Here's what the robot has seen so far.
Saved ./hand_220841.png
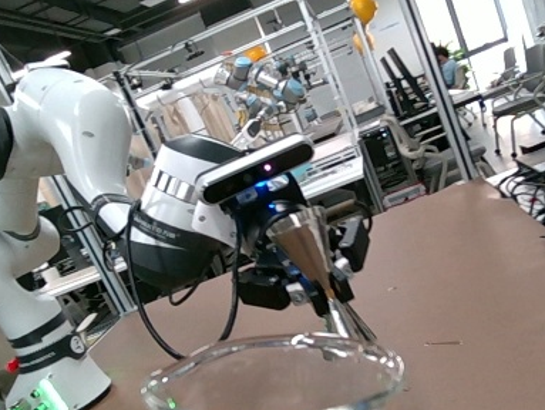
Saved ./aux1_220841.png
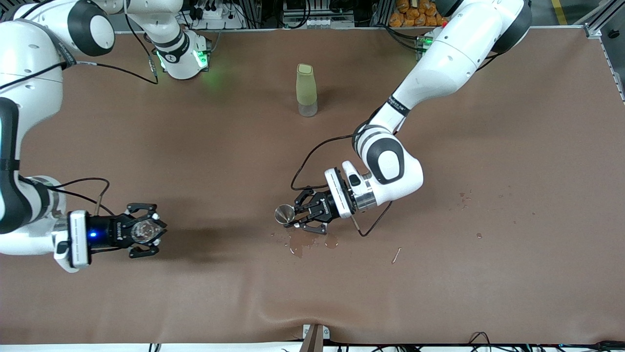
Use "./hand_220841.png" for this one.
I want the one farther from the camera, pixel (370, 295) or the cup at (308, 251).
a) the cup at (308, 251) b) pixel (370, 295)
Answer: b
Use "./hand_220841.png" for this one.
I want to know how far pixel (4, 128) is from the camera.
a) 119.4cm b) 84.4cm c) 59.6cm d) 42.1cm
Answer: b
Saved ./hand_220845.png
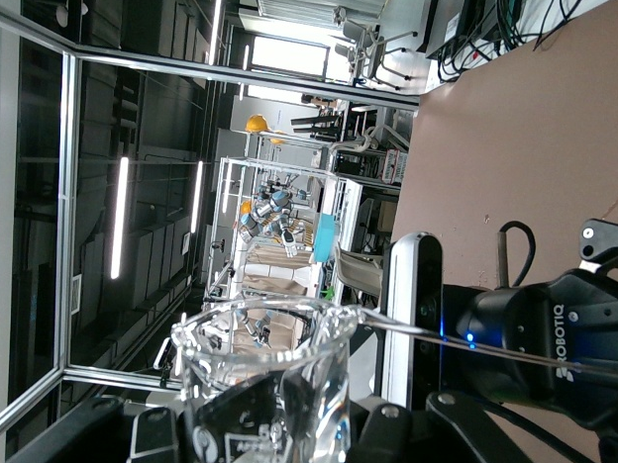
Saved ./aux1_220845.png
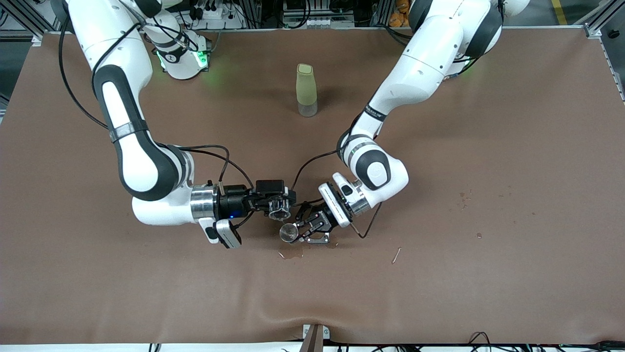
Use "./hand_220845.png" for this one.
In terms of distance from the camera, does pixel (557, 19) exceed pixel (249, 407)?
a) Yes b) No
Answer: a
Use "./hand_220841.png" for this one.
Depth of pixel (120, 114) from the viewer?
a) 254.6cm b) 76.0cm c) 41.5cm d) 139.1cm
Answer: b
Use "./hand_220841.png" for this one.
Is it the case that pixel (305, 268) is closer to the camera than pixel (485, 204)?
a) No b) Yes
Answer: b
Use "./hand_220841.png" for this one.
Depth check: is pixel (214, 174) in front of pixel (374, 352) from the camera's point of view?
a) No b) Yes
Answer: a
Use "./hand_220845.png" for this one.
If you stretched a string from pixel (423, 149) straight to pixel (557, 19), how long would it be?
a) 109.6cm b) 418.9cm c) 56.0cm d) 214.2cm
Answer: c
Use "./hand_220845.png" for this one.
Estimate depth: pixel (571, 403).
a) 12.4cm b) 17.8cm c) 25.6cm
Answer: b
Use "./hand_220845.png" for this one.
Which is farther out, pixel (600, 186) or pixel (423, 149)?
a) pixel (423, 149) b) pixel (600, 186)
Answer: a
